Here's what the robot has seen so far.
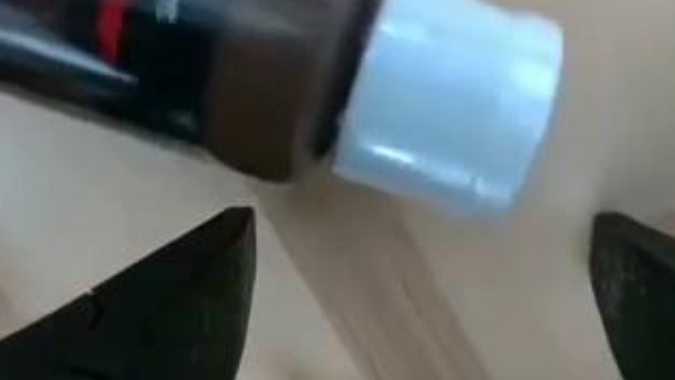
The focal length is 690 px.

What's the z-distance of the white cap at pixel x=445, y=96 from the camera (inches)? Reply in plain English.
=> The distance from the camera to the white cap at pixel x=445, y=96 is 3.2 inches.
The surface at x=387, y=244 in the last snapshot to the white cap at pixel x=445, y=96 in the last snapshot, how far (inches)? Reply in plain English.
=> Measured in 3D, the distance from the surface at x=387, y=244 in the last snapshot to the white cap at pixel x=445, y=96 in the last snapshot is 1.5 inches.
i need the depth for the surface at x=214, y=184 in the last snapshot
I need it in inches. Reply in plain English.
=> Seen from the camera, the surface at x=214, y=184 in the last snapshot lies at a depth of 4.5 inches.
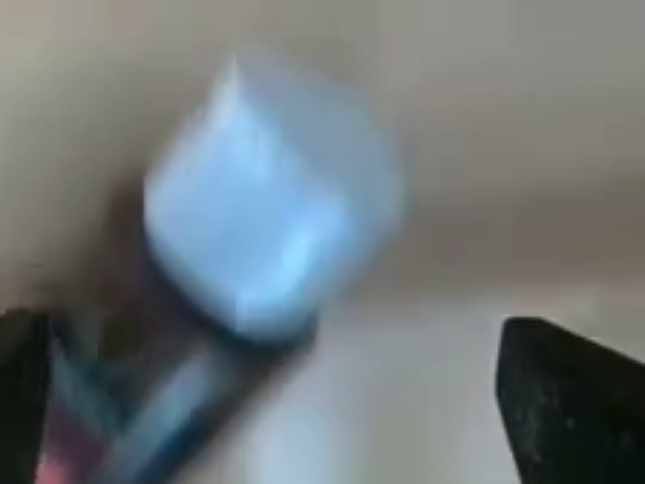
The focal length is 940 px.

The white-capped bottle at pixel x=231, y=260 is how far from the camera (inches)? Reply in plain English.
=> Measured from the camera, the white-capped bottle at pixel x=231, y=260 is 4.5 inches away.
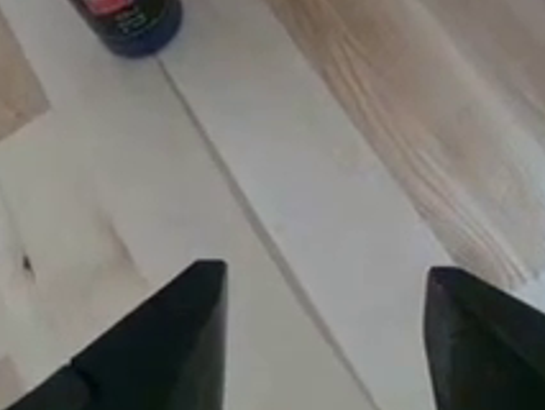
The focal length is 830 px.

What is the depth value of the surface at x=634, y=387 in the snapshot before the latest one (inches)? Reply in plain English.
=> The range from the camera to the surface at x=634, y=387 in the snapshot before the latest one is 3.5 inches.
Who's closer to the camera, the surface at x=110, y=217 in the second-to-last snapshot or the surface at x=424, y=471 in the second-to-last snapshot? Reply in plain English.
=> Weighing the surface at x=110, y=217 in the second-to-last snapshot against the surface at x=424, y=471 in the second-to-last snapshot for camera distance, the nearer is the surface at x=110, y=217 in the second-to-last snapshot.
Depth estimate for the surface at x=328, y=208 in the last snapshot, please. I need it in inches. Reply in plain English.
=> The surface at x=328, y=208 in the last snapshot appears at a camera distance of 10.8 inches.
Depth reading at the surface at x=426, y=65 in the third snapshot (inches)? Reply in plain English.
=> The surface at x=426, y=65 in the third snapshot is at a depth of 11.1 inches.
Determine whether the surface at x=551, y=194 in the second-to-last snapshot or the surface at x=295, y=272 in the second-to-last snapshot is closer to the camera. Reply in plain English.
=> Between the surface at x=551, y=194 in the second-to-last snapshot and the surface at x=295, y=272 in the second-to-last snapshot, the one more in the foreground is the surface at x=295, y=272 in the second-to-last snapshot.
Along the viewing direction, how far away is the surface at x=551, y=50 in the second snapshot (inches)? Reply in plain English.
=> By my estimate, the surface at x=551, y=50 in the second snapshot is 5.0 inches from the camera.
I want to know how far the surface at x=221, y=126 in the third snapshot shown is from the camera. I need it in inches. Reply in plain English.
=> Seen from the camera, the surface at x=221, y=126 in the third snapshot shown lies at a depth of 11.5 inches.
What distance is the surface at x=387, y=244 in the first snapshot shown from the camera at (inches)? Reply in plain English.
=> From where the picture was taken, the surface at x=387, y=244 in the first snapshot shown is about 4.5 inches away.
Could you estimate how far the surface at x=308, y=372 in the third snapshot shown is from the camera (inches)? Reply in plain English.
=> The surface at x=308, y=372 in the third snapshot shown appears at a camera distance of 10.2 inches.
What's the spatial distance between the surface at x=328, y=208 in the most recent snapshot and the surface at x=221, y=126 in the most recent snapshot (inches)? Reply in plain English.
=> Straight-line distance, the surface at x=328, y=208 in the most recent snapshot to the surface at x=221, y=126 in the most recent snapshot: 1.9 inches.
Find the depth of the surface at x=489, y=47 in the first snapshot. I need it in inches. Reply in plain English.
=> Seen from the camera, the surface at x=489, y=47 in the first snapshot lies at a depth of 3.2 inches.
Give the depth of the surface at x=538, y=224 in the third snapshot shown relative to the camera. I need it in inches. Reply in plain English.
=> The camera sees the surface at x=538, y=224 in the third snapshot shown at a depth of 10.2 inches.
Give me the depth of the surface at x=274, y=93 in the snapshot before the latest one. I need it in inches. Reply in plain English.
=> Along the camera's viewing axis, the surface at x=274, y=93 in the snapshot before the latest one is 4.6 inches out.
